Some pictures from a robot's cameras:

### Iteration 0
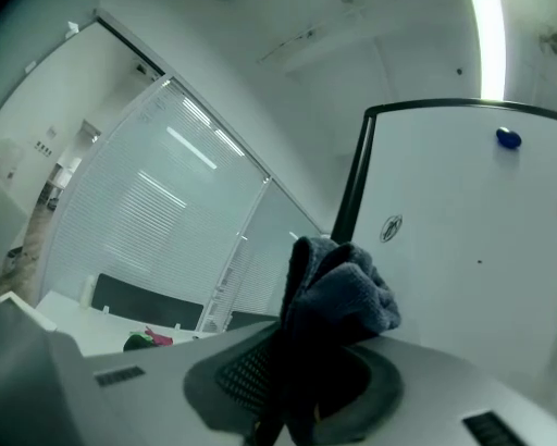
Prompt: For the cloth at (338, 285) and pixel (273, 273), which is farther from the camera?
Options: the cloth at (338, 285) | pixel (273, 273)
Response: pixel (273, 273)

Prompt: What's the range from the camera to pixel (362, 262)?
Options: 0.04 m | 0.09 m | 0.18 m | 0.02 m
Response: 0.09 m


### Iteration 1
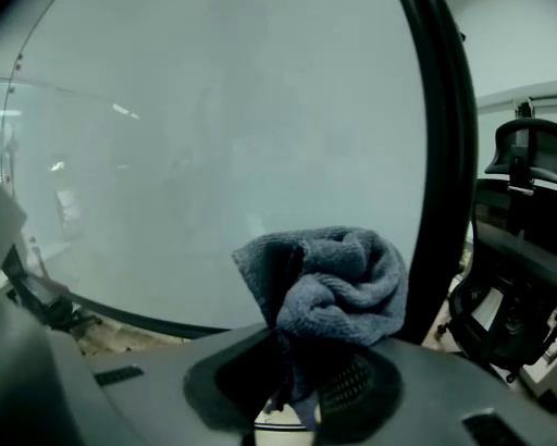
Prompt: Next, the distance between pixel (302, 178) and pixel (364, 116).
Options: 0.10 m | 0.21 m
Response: 0.21 m

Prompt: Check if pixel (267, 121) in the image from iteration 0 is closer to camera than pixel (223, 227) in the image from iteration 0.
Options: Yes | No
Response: No

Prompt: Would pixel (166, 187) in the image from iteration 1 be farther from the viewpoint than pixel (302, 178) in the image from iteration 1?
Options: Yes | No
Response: Yes

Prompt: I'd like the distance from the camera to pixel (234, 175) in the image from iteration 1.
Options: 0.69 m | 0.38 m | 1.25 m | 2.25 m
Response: 0.38 m

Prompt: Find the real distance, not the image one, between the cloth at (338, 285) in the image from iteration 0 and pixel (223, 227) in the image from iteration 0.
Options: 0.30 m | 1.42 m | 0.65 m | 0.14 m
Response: 1.42 m

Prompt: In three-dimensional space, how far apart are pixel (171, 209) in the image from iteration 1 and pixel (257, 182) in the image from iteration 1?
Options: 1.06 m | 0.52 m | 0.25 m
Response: 0.25 m

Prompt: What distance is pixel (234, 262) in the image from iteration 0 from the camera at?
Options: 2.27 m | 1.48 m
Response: 1.48 m

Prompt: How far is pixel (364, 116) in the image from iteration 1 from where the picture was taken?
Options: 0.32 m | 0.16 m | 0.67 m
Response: 0.32 m

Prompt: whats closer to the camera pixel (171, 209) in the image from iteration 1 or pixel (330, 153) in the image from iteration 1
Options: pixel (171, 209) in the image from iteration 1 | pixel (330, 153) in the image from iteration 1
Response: pixel (330, 153) in the image from iteration 1

